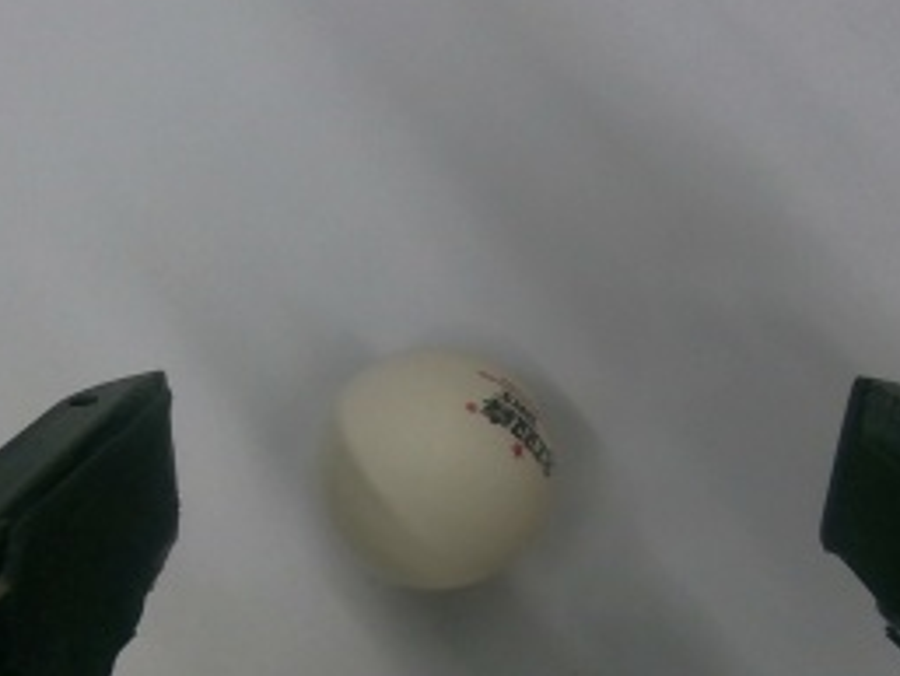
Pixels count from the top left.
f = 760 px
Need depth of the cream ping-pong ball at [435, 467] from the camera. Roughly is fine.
4 inches or so.
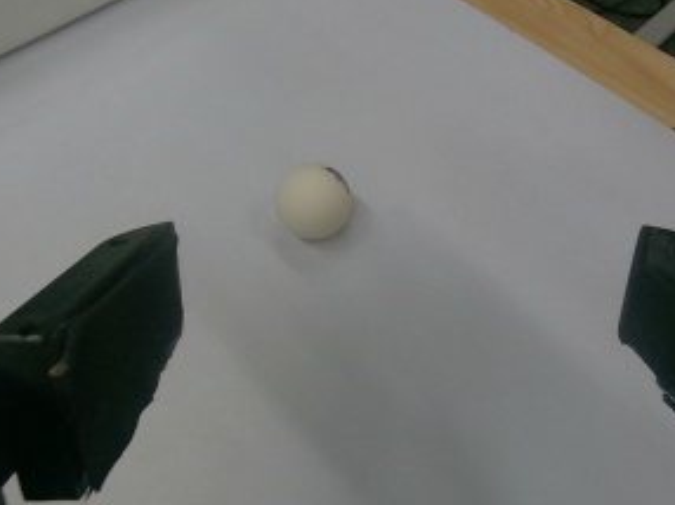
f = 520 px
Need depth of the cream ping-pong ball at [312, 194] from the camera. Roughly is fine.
10 inches or so.
